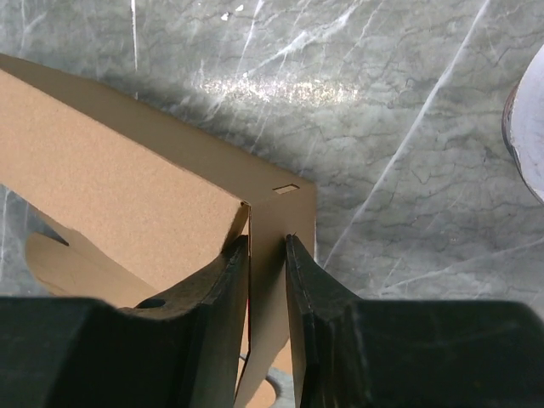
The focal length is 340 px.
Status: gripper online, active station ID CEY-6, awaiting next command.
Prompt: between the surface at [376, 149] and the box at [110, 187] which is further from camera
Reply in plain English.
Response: the surface at [376, 149]

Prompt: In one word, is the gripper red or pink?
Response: Black

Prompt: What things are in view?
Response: A brown cardboard box, two dark gripper fingers, a grey marbled surface and part of a round white-topped object are in view.

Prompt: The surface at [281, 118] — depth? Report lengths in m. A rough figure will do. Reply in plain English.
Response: The camera is 0.20 m from the surface at [281, 118].

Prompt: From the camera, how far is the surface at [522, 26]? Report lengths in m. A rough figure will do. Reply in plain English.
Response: Its depth is about 0.15 m.

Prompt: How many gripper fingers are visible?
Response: There are two gripper fingers visible.

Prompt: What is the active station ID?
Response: The active station ID is CEY-6.

